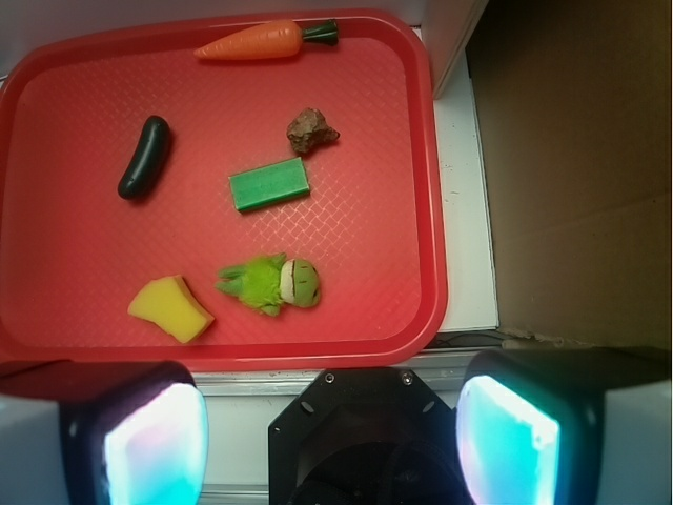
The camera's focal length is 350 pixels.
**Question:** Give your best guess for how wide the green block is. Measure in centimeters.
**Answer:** 3.1 cm

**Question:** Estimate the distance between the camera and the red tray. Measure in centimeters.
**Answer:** 28.5 cm

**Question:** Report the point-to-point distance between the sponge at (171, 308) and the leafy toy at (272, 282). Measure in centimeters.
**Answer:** 8.4 cm

